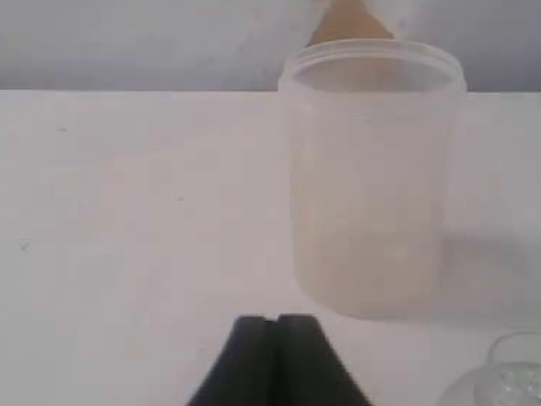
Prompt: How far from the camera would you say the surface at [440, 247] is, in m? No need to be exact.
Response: 0.45 m

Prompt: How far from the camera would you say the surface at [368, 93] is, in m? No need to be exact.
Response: 0.39 m

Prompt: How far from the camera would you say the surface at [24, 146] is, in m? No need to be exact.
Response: 0.63 m

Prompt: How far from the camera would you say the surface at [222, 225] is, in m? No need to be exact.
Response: 0.51 m

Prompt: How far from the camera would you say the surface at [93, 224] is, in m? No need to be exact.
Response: 0.52 m

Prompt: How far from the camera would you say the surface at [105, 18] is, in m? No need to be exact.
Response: 0.75 m

